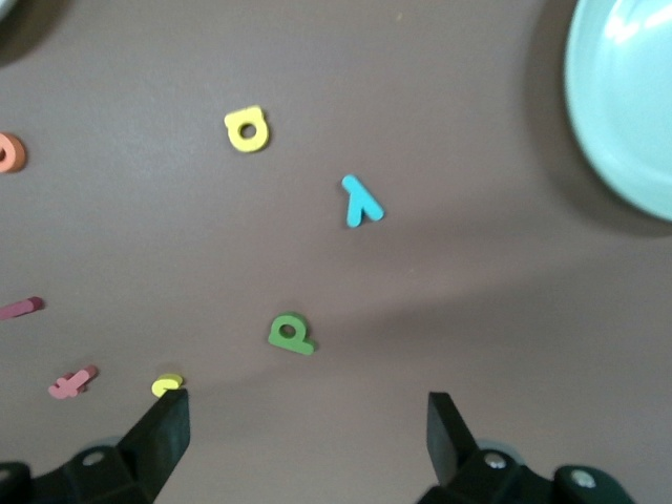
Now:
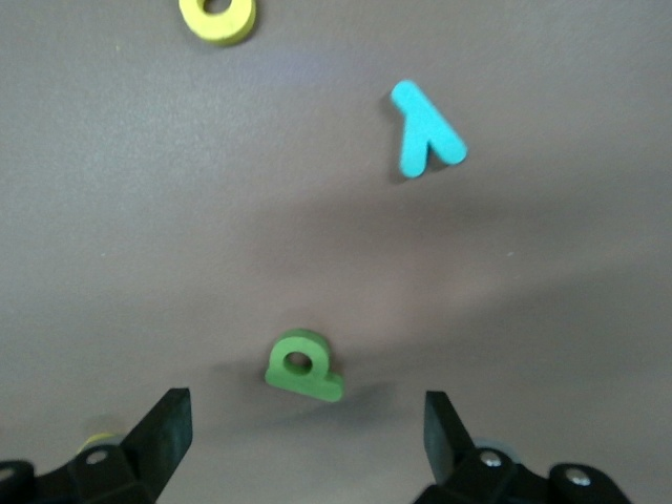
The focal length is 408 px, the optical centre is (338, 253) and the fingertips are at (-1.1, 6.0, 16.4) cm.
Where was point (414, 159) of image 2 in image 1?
[354, 217]
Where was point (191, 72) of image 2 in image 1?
[232, 167]
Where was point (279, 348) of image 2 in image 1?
[277, 322]
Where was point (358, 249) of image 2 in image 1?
[323, 266]
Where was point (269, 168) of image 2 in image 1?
[273, 219]
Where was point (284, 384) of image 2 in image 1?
[279, 344]
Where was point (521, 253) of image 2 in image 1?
[419, 270]
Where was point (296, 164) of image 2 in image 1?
[288, 217]
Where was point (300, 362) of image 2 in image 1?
[289, 330]
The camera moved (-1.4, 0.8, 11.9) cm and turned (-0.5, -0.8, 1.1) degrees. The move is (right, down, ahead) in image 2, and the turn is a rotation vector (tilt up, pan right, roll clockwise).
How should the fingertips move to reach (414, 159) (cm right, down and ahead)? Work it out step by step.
Same point in image 1: (354, 217)
Lens distortion: small
Corrected for the turn = (354, 217) rotated by (0.5, 0.8, -1.1) degrees = (359, 213)
Shift in x = 359 - 414 = -55 px
Pixels from centre = 359 - 338 = 21 px
Depth = (focal length * move right - pixels from centre * move ahead) / shift = (408 * (-1.4) - 21 * 11.9) / (-55) = (-571.2 - 249.9) / (-55) = -821.1 / (-55) = 14.9 cm
Right of the camera = (x - centre x) * depth / focal length = (414 - 338) * 14.9 / 408 = 2.8 cm
Down from the camera = (y - centre y) * depth / focal length = (159 - 253) * 14.9 / 408 = -3.4 cm
Offset = (right, down, depth) - fingertips = (2.8, -3.4, 14.9) - (-1.1, 6.0, 16.4) = (3.9, -9.4, -1.5) cm
Would closing now pinch that exact spot? no
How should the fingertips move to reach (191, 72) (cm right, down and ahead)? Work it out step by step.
Same point in image 1: (232, 167)
Lens distortion: small
Corrected for the turn = (232, 167) rotated by (0.5, 0.8, -1.1) degrees = (236, 166)
Shift in y = 166 - 72 = 94 px
Pixels from centre = 166 - 253 = -87 px
Depth = (focal length * move down - pixels from centre * move ahead) / shift = (408 * 0.8 - (-87) * 11.9) / 94 = (326.4 - (-1035.3)) / 94 = 1361.7 / 94 = 14.5 cm
Right of the camera = (x - centre x) * depth / focal length = (191 - 338) * 14.5 / 408 = -5.2 cm
Down from the camera = (y - centre y) * depth / focal length = (72 - 253) * 14.5 / 408 = -6.4 cm
Offset = (right, down, depth) - fingertips = (-5.2, -6.4, 14.5) - (-1.1, 6.0, 16.4) = (-4.1, -12.4, -1.9) cm
Would closing now pinch that exact spot? no
